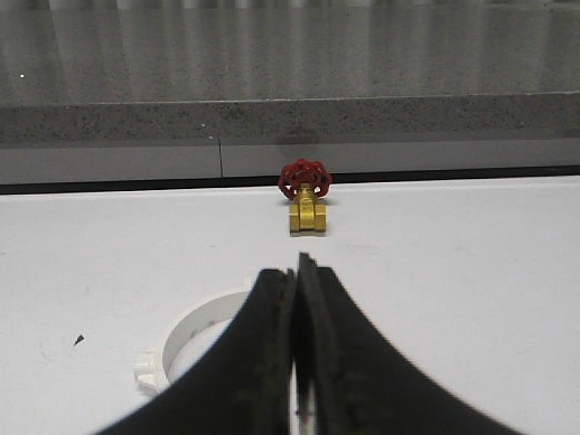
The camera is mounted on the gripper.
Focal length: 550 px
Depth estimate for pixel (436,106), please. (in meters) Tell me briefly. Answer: The estimated depth of pixel (436,106) from the camera is 0.553 metres.
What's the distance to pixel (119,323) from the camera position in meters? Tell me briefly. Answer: In this image, the depth of pixel (119,323) is roughly 0.405 metres.
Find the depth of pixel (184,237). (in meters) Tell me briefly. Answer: The range from the camera to pixel (184,237) is 0.506 metres.
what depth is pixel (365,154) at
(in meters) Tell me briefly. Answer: Relative to the camera, pixel (365,154) sits at a depth of 0.591 metres.
